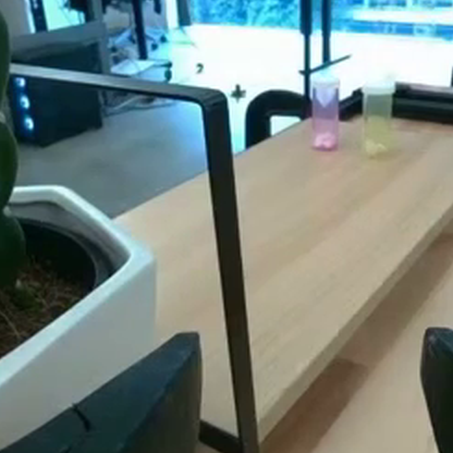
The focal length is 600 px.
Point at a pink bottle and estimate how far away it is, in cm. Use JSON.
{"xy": [326, 84], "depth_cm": 51.3}
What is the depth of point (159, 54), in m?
4.324
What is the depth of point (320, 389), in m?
0.328
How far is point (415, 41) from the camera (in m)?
4.108
